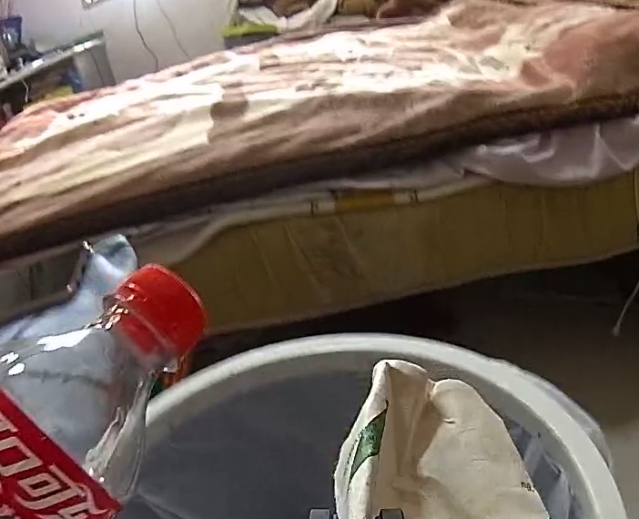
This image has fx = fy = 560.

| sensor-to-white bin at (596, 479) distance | 17.6 cm |
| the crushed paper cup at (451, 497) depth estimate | 13.2 cm |
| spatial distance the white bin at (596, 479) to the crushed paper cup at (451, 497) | 8.3 cm |
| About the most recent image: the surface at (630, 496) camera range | 65.6 cm |
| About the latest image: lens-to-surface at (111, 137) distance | 117.1 cm |
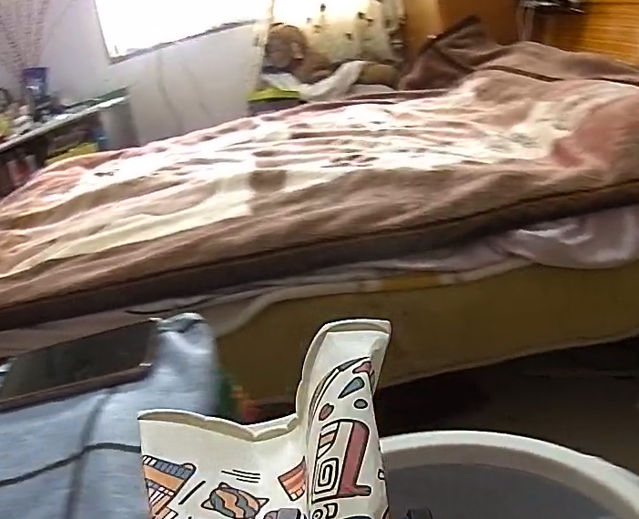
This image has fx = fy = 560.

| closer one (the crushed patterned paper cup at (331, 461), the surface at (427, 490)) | The crushed patterned paper cup at (331, 461) |
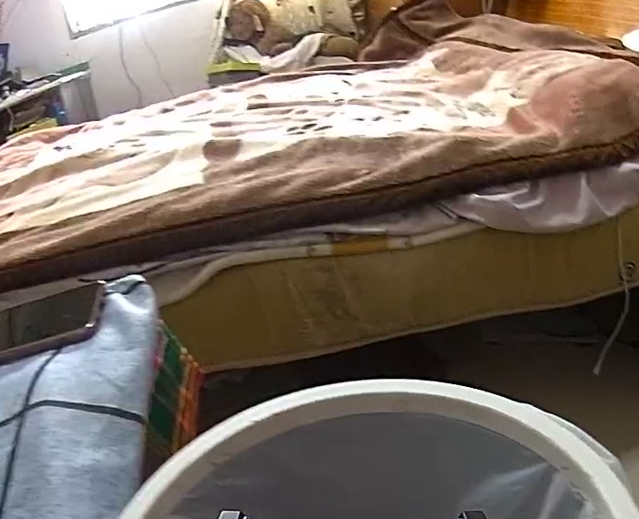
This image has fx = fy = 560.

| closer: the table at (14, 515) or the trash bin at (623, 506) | The trash bin |
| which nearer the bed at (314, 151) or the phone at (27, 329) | The phone |
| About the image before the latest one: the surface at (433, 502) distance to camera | 28.1 cm |
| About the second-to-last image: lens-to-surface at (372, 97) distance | 199.9 cm |
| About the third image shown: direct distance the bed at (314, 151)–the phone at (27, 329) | 63.7 cm |
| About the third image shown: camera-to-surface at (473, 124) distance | 107.0 cm |
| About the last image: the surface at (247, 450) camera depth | 28.4 cm |
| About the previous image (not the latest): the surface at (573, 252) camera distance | 73.4 cm |
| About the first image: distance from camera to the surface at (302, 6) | 247.5 cm |
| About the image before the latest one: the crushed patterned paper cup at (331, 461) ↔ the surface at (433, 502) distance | 19.5 cm |
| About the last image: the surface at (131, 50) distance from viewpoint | 267.2 cm |
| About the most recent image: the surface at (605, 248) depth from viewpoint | 78.2 cm |
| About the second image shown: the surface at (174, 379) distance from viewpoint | 40.2 cm |
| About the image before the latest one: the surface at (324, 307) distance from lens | 76.8 cm |
